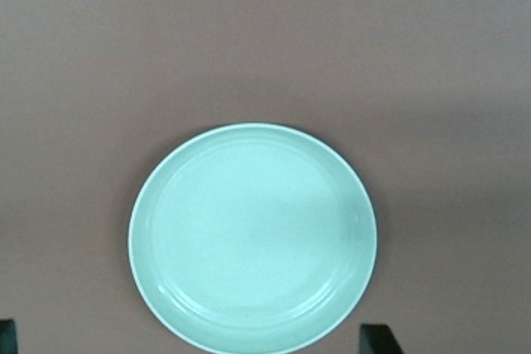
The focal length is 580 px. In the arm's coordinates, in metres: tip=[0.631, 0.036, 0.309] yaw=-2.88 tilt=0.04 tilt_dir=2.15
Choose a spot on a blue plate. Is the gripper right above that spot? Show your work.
Blue plate: pixel (252, 236)
Going straight down, the gripper lands at: (209, 145)
Error right in the image ~ 0.034 m
Error up in the image ~ -0.081 m
Image right, in the arm's axes = (cos(yaw), sin(yaw)) = (cos(-2.88), sin(-2.88)) = (-0.966, -0.259)
Image up, in the arm's axes = (-sin(yaw), cos(yaw)) = (0.259, -0.966)
Move = error right * image right + error up * image up = 0.034 * (-0.966, -0.259) + (-0.081) * (0.259, -0.966) = (-0.054, 0.069) m
Target = tip + move = (0.631, 0.036) + (-0.054, 0.069) = (0.577, 0.105) m
Distance to move = sqrt((-0.054)**2 + 0.069**2) = 0.088 m
Lined up (within 0.02 m)? 0.088 >= 0.02, so no
